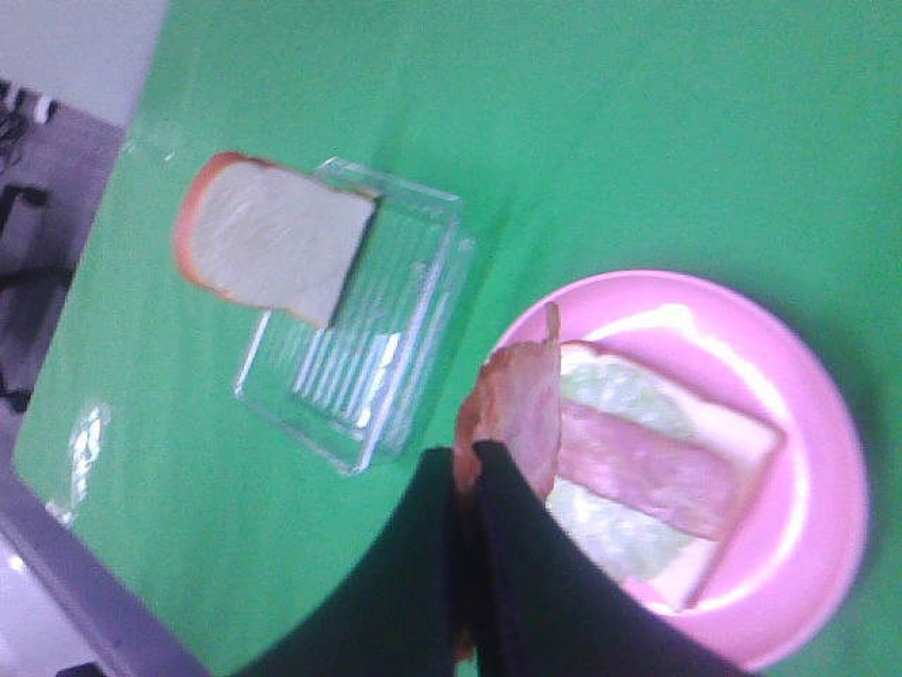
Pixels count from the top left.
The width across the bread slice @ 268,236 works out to 0.130 metres.
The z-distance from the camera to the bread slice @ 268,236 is 0.473 metres.
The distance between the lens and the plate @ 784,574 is 0.350 metres.
